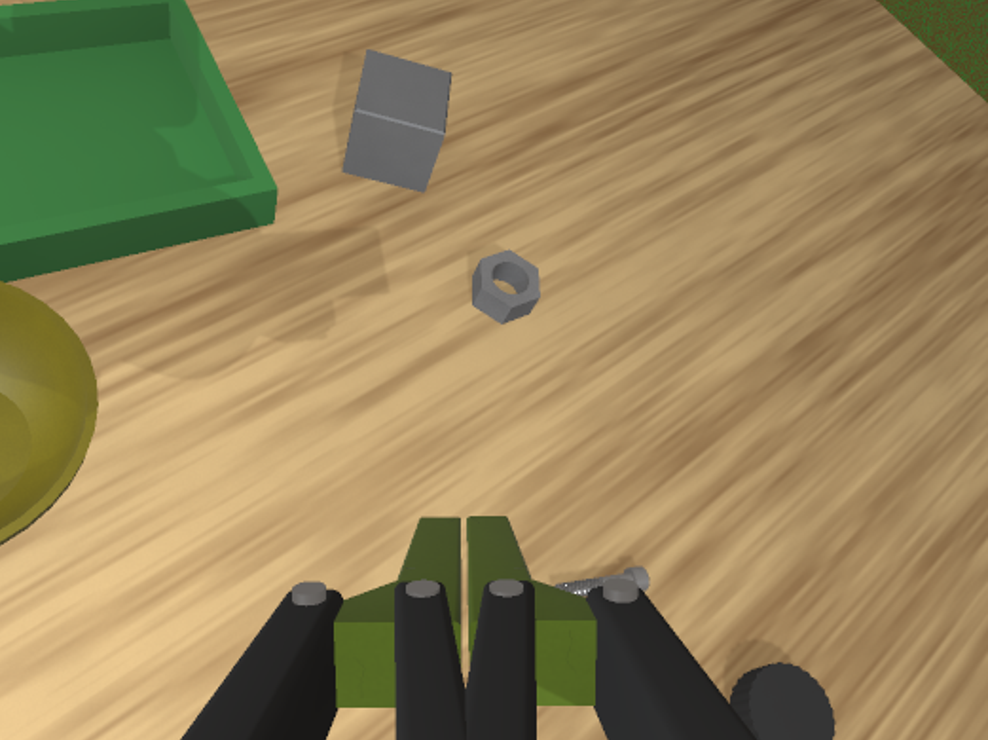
The gap between the jaw tips and the nut is about 22.1 centimeters.
In the left-right direction, the bolt is displaced from the claw by 4.5 centimeters to the right.
Depth aside, aligning with the tray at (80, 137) needs a move of 15.3 centimeters to the left and 9.8 centimeters up.
My fingers reach the block once I move 2.6 centimeters to the left, 10.5 centimeters up and 20.5 centimeters forward.
